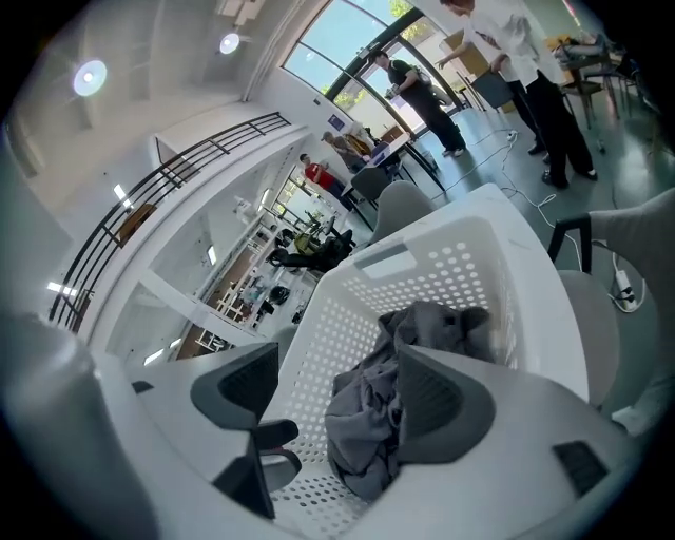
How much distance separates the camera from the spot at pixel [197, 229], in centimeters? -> 278.1 cm
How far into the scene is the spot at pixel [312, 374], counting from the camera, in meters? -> 0.222 m
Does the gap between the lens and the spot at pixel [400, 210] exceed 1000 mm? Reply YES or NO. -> NO
